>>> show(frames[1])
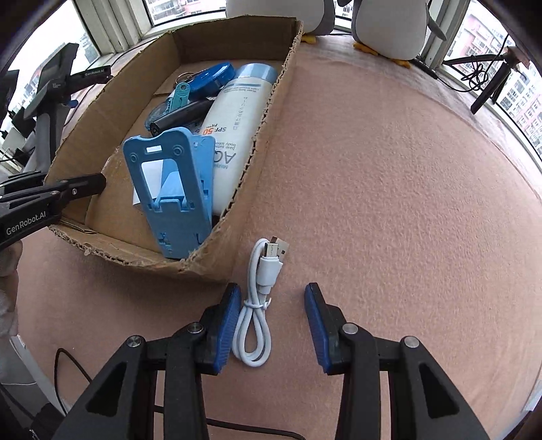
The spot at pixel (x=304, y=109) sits 16.7cm from the camera.
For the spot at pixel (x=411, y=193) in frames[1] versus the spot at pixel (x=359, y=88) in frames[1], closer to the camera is the spot at pixel (x=411, y=193) in frames[1].
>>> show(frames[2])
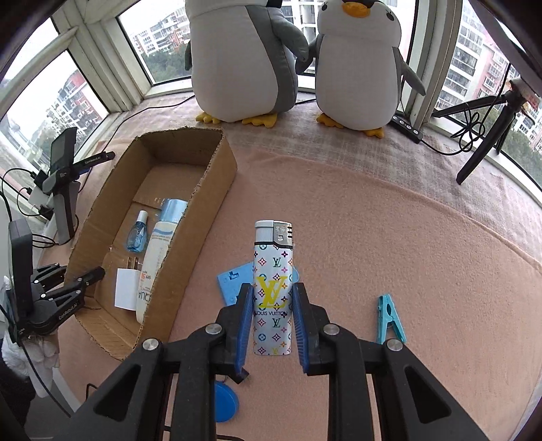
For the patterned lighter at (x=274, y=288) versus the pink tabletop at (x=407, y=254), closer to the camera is the patterned lighter.
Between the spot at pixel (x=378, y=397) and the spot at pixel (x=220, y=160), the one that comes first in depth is the spot at pixel (x=378, y=397).
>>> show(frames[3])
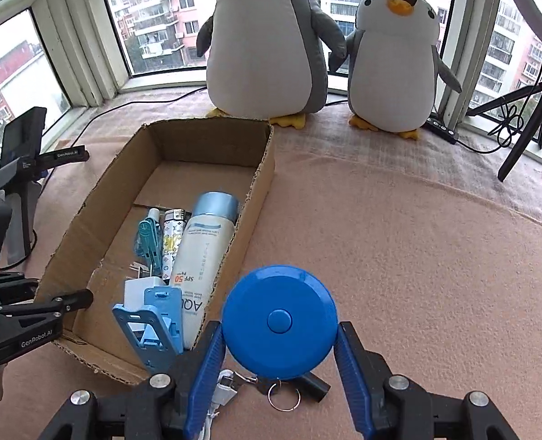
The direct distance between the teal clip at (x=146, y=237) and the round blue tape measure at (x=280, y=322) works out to 18.5cm.
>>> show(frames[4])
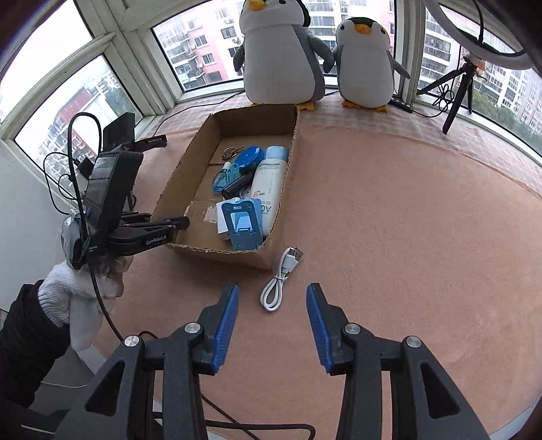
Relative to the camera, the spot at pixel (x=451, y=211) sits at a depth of 23.3cm.
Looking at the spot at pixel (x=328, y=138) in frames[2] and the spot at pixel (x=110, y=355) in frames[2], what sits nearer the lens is the spot at pixel (x=110, y=355) in frames[2].
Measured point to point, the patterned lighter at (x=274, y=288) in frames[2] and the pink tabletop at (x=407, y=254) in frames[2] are 16.8cm apart.
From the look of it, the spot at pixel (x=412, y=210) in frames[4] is 24.9cm from the camera.
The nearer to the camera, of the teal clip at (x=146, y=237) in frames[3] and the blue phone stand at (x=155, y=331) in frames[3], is the blue phone stand.
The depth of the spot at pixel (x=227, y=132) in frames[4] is 37.3cm.
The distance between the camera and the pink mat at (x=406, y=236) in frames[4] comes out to 23.6cm.
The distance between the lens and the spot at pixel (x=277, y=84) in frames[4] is 34.5cm.
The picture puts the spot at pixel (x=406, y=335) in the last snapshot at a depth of 18.6cm.
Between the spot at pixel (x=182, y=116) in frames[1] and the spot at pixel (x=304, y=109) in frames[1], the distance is 10.8cm.
